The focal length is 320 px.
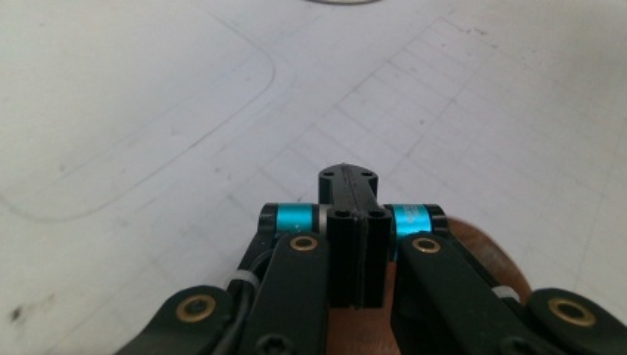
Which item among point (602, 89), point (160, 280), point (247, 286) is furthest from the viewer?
point (602, 89)

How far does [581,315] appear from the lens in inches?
2.01

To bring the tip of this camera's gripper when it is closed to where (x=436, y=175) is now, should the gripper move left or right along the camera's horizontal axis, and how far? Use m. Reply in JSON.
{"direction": "right", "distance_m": 0.054}

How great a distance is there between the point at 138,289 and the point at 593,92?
30.0 centimetres

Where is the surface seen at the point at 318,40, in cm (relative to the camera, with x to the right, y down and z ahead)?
(0.3, -9.0, 21.0)

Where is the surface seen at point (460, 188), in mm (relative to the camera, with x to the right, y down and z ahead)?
(75, 6, 163)

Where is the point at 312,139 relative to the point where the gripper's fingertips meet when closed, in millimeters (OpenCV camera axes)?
(-10, -27, 52)

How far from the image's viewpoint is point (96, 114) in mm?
155

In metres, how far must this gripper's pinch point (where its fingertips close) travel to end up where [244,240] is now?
0.047

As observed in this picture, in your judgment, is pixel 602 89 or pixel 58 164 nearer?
pixel 58 164

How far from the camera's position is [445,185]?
0.533 ft

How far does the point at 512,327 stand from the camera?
0.156 feet

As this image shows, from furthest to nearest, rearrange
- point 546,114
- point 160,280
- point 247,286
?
point 546,114 > point 160,280 > point 247,286

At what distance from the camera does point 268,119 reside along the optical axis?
0.554 feet

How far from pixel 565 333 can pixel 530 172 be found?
0.504 feet

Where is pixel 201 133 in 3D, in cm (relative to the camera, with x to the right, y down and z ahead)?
(-5.5, -2.1, 15.8)

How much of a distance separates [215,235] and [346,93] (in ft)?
0.358

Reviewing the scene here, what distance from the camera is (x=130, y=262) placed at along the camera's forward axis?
0.122m

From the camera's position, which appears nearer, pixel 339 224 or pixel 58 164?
pixel 339 224

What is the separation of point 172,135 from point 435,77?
0.162m

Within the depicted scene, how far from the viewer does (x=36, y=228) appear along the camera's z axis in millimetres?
124

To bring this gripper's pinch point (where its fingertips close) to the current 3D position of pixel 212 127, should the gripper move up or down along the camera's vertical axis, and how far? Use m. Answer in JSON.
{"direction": "up", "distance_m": 0.032}

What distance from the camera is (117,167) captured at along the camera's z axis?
0.142 meters

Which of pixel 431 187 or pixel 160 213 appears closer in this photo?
pixel 160 213

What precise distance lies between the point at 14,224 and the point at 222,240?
0.261 feet

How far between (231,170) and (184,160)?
2.2 centimetres

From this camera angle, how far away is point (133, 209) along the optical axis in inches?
5.25
